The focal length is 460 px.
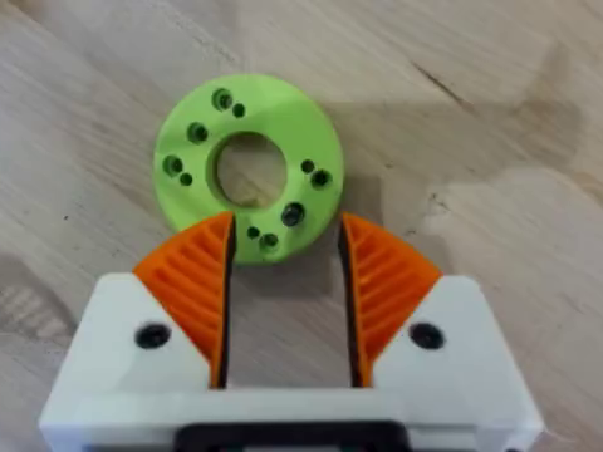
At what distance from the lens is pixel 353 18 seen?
0.217 m

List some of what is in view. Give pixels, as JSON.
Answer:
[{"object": "green ring", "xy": [246, 163]}]

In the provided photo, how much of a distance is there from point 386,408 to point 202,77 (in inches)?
6.86

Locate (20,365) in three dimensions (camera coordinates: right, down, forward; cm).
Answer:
(-15.6, 7.8, 24.9)

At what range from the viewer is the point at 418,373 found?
5.02 inches

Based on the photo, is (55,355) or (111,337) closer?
(111,337)

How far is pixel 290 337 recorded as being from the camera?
242mm

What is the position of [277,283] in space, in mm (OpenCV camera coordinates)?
(-13, 30, 238)

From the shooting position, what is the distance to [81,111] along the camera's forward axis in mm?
224

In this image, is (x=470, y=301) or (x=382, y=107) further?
(x=382, y=107)

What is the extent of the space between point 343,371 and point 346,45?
0.539 feet

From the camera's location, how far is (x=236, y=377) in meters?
0.246

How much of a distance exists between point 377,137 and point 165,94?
10.6 centimetres

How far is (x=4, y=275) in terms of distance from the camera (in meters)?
0.239

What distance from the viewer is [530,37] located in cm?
21.8

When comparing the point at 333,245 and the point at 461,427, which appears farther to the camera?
the point at 333,245

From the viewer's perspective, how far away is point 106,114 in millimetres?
224

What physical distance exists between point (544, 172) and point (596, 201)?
2.9 centimetres
